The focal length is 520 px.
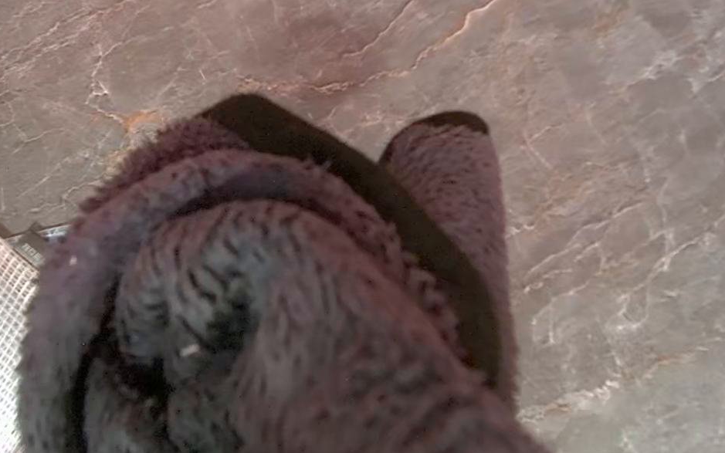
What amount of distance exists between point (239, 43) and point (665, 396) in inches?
8.42

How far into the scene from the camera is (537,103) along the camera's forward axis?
22.7 cm

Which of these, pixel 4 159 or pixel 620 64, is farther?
pixel 620 64

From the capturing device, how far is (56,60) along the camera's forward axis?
0.691ft

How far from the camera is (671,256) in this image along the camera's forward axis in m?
0.23

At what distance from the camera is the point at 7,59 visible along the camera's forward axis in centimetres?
20.9

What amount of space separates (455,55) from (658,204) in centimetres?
9.9

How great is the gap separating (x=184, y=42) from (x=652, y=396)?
0.755 feet

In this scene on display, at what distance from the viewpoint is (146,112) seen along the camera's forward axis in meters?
0.21

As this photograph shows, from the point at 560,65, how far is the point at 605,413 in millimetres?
130

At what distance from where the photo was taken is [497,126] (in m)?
0.22

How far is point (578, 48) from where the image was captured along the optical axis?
23.0cm

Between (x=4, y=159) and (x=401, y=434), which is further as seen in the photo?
(x=4, y=159)

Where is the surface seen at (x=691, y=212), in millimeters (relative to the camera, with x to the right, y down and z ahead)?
(131, -7, 227)

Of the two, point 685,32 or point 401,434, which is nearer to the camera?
point 401,434

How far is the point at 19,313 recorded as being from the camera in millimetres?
200

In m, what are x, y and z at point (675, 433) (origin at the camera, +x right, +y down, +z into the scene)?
(0.114, 0.070, 0.218)

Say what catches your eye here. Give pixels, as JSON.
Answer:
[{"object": "dark fluffy cloth", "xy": [276, 344]}]
